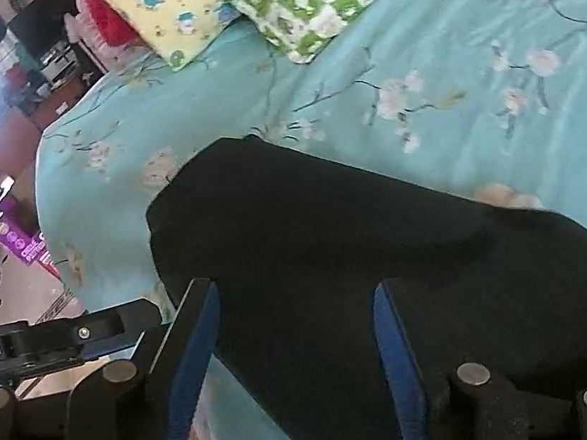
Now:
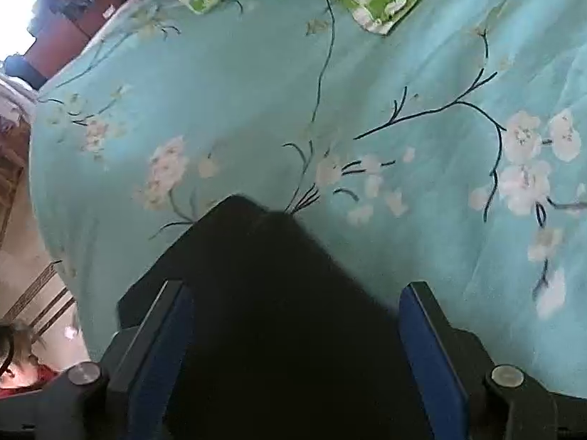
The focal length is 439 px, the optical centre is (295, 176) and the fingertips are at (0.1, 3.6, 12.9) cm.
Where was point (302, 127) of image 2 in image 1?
[259, 118]
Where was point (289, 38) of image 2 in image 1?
[245, 76]
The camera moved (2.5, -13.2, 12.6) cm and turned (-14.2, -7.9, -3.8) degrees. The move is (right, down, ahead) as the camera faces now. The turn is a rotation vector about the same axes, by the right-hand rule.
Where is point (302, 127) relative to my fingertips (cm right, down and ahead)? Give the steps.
Match in image 1: (259, 118)
Lens distortion: small
With the camera's turn undone = (259, 118) rotated by (14.2, 7.9, 3.8) degrees = (328, 1)
Parallax in y = 1 − 127 = -126 px
Pixels from centre = 1 − 176 = -175 px
Depth = (focal length × move down − pixels from centre × move ahead) ÷ parallax = (439 × (-13.2) − (-175) × 12.6) ÷ (-126) = (-5794.8 − (-2205)) ÷ (-126) = -3589.8 ÷ (-126) = 28.5 cm
Right of the camera = (x − centre x) × depth ÷ focal length = (302 − 295) × 28.5 ÷ 439 = 0.5 cm
Down from the camera = (y − centre y) × depth ÷ focal length = (127 − 176) × 28.5 ÷ 439 = -3.2 cm
Offset = (right, down, depth) − fingertips = (0.5, -3.2, 28.5) − (0.1, 3.6, 12.9) = (0.4, -6.8, 15.6) cm
If I closed now, would that point be between the fingertips? no
